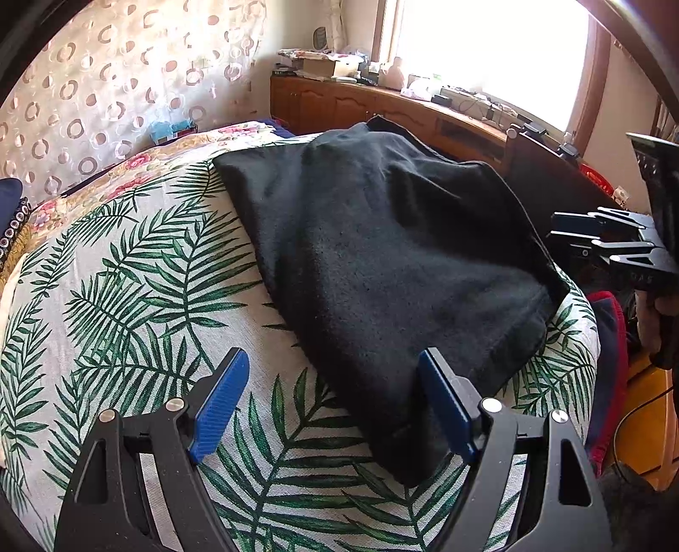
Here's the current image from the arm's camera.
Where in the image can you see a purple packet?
No purple packet in view, so I can't say.
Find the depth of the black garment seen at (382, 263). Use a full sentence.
The distance from the camera to the black garment seen at (382, 263) is 17.0cm.
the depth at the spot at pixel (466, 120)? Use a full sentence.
The spot at pixel (466, 120) appears at a camera distance of 88.1cm.
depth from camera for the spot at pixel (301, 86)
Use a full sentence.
The spot at pixel (301, 86) has a depth from the camera of 138.3cm.
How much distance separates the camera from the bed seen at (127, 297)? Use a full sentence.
From the lens, the bed seen at (127, 297) is about 15.1cm away.
